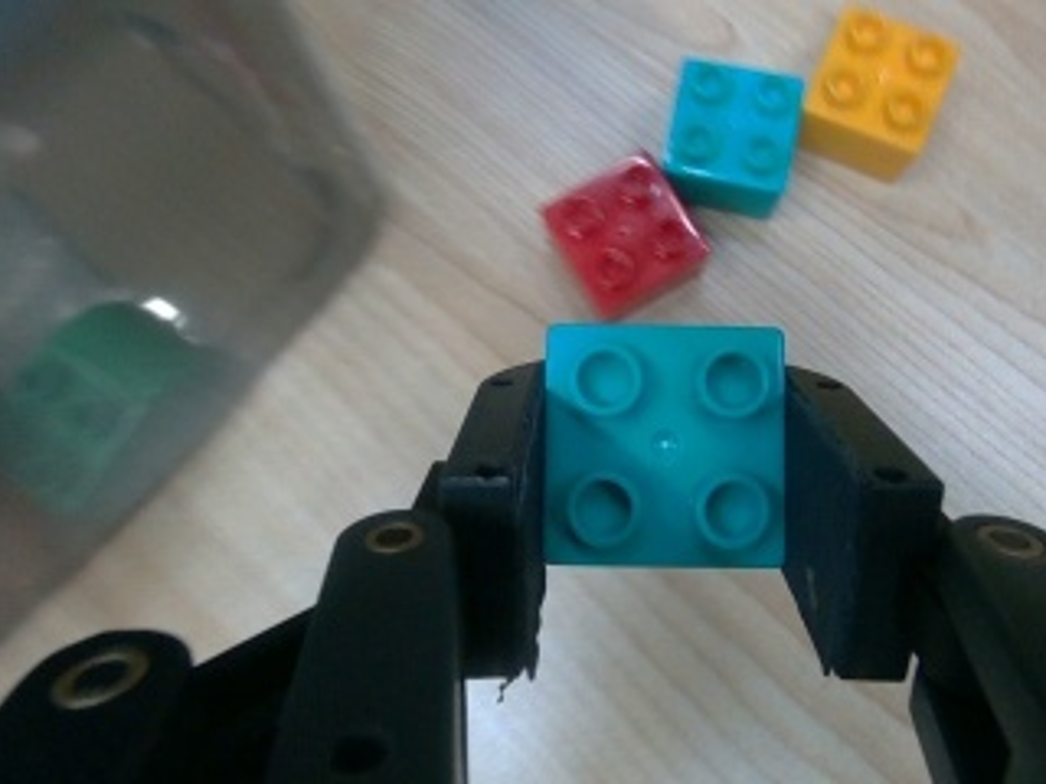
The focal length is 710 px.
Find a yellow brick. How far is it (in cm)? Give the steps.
Pixel: (884, 73)
Edges: (815, 69), (933, 117)
Size in pixels = √((933 − 815)² + (117 − 69)²) = 127 px
True size ≈ 3.1 cm
Distance = focal length × true size ÷ size in pixels = 710 × 3.1 ÷ 127 = 17.3 cm
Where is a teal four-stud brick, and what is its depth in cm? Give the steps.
Pixel: (661, 393)
Edges: (665, 328), (665, 563)
Size in pixels = 563 − 328 = 235 px
True size ≈ 3.2 cm
Distance = focal length × true size ÷ size in pixels = 710 × 3.2 ÷ 235 = 9.7 cm
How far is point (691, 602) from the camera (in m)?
0.181
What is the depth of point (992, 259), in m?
0.190
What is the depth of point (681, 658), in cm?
17.9
